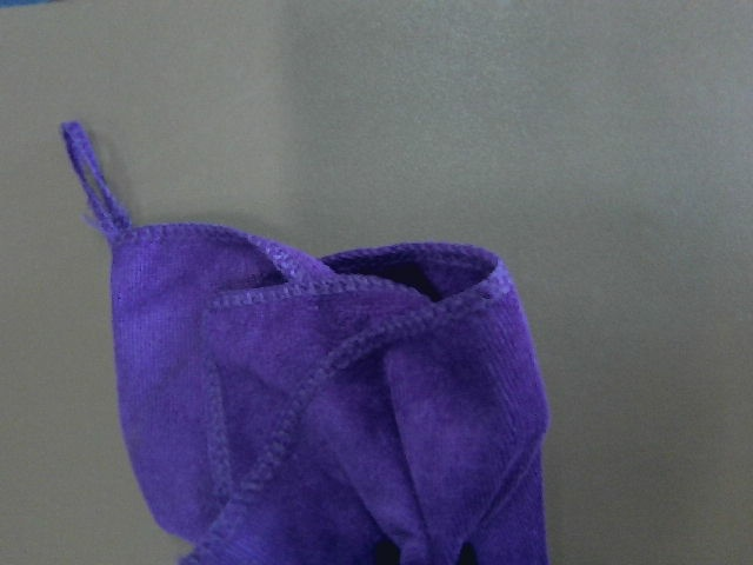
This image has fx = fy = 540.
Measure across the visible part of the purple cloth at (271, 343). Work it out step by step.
Real size ≈ 12.9 cm
Opposite edges: (114, 343), (532, 343)
Apparent size = 532 - 114 = 418 px
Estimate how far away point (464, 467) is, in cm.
13.9
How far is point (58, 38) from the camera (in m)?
0.20
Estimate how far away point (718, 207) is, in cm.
16.3
